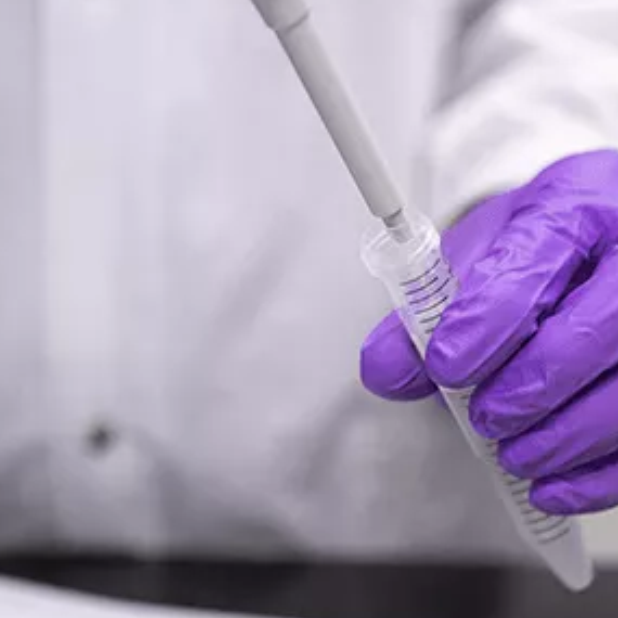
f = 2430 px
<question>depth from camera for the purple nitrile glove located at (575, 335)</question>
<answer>approx. 26.3 inches</answer>
